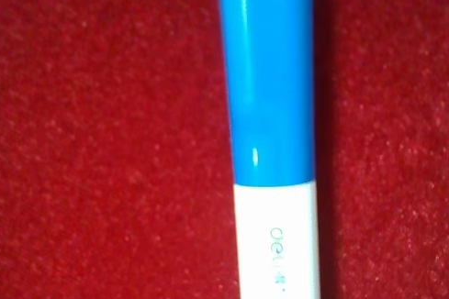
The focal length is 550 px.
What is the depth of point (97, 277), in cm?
12.4
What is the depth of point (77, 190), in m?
0.120
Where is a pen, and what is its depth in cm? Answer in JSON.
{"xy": [267, 47], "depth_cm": 9.4}
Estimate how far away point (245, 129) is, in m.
0.099
